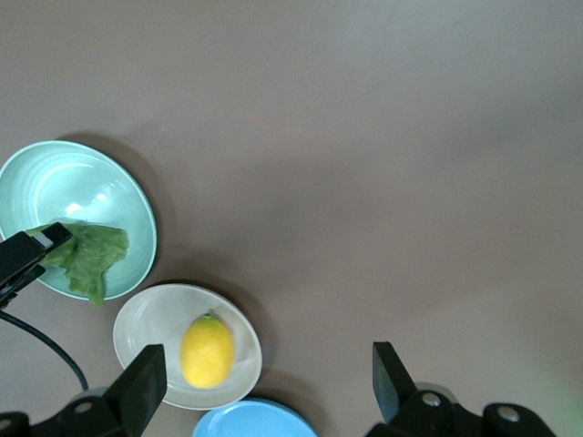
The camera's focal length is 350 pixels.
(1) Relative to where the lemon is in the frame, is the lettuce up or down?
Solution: Up.
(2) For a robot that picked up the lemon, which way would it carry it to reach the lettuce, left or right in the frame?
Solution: Left.
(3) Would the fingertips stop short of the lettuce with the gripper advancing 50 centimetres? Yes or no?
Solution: No.
